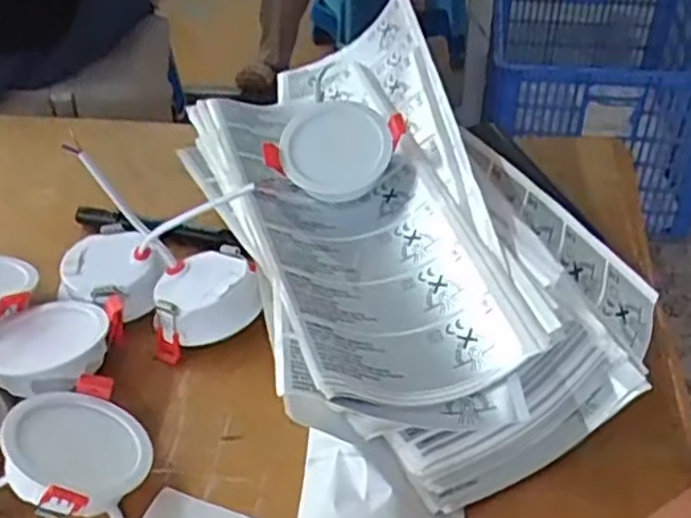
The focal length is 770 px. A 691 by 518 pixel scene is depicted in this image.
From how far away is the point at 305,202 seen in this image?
50.0 centimetres

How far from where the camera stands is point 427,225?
18.42 inches

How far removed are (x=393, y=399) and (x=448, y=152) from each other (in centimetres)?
19.1

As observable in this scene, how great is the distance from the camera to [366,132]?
50.5 cm

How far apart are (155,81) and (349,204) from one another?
38.04 inches

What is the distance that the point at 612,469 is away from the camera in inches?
15.65

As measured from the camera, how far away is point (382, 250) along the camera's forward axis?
1.544ft

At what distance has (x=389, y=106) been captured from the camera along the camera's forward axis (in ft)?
1.83

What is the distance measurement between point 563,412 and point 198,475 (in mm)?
196

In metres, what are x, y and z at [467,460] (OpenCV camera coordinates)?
(0.062, 0.103, 0.393)

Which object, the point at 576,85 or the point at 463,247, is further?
the point at 576,85

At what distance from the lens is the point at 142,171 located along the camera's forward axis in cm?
61.1

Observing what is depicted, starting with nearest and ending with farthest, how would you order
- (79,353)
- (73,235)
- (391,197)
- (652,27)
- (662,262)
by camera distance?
(79,353), (391,197), (73,235), (662,262), (652,27)

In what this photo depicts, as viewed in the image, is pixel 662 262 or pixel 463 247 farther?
pixel 662 262

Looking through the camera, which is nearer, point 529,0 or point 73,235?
point 73,235

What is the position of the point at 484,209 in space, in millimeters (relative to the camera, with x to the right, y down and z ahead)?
(84, -30, 466)

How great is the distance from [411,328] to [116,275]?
19.1cm

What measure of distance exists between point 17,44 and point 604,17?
1598 mm

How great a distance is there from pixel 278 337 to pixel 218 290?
0.279 feet

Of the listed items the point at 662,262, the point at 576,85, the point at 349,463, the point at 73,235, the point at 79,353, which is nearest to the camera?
the point at 349,463

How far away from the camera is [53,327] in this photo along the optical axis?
0.46 meters

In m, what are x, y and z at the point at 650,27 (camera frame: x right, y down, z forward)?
(0.872, -0.663, 2.211)

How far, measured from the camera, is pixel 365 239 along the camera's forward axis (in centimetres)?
47.9
